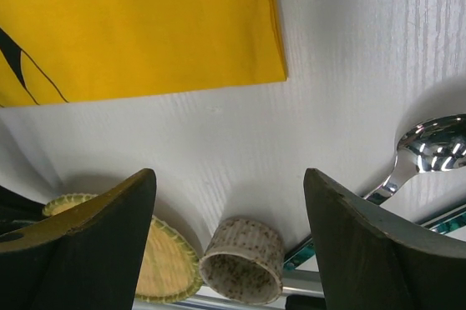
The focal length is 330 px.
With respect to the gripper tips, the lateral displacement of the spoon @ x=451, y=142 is 11.8cm right.
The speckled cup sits 18.6cm from the gripper's fingertips.
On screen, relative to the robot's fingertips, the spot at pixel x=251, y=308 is lower.
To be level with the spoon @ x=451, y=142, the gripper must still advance 2.5cm.
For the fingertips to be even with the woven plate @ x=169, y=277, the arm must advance 2.5cm.
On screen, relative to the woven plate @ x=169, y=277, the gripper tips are higher.
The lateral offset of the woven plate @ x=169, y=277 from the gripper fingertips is 7.2cm left.
